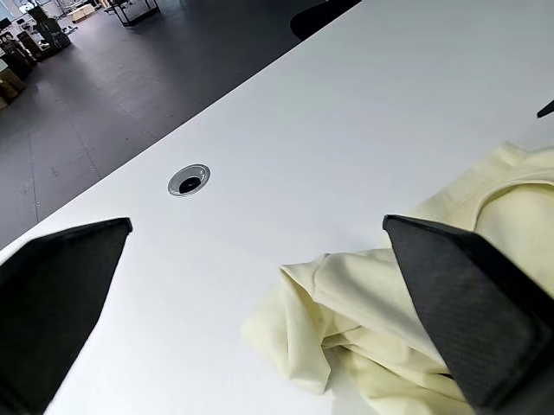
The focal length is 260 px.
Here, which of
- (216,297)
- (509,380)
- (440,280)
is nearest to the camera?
(509,380)

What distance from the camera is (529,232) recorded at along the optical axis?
0.185 m

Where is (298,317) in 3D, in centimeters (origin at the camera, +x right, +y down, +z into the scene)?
(1.6, 7.1, 18.8)

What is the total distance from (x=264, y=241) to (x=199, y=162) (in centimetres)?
21.2

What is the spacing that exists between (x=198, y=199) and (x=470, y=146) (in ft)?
1.050

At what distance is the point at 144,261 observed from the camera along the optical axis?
1.012 ft

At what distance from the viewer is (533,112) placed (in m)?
0.271

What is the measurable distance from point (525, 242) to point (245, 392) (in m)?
0.223

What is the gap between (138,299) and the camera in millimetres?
274

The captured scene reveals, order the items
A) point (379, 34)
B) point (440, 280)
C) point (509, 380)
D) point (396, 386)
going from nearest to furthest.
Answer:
point (509, 380) < point (440, 280) < point (396, 386) < point (379, 34)

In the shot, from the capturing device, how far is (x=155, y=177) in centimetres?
42.2

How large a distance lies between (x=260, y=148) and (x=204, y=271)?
0.666 feet

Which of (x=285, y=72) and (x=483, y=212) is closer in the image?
(x=483, y=212)

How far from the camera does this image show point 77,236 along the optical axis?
7.2 centimetres

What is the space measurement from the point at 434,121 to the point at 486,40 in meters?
0.215

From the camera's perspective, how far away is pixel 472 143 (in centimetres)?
27.0

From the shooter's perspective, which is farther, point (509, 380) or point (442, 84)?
point (442, 84)

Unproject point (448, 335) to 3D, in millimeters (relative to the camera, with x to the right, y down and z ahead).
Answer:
(41, 28, 62)

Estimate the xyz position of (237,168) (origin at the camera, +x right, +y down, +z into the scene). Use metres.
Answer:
(-0.055, -0.073, 0.374)

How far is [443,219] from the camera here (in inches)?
8.58

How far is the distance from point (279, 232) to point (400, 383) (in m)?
0.161

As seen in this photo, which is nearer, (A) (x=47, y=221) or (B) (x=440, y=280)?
(B) (x=440, y=280)

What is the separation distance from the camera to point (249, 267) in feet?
0.844
